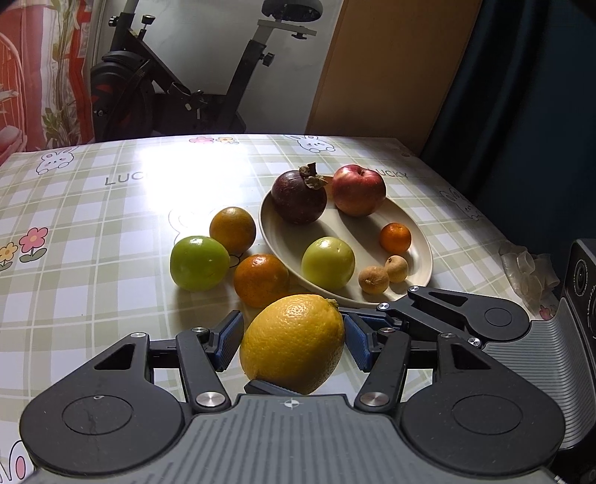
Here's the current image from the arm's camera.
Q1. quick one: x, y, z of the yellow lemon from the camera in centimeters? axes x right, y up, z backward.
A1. (0.0, -4.1, -12.2)

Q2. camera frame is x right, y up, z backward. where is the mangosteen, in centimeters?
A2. (0.6, 5.3, -27.0)

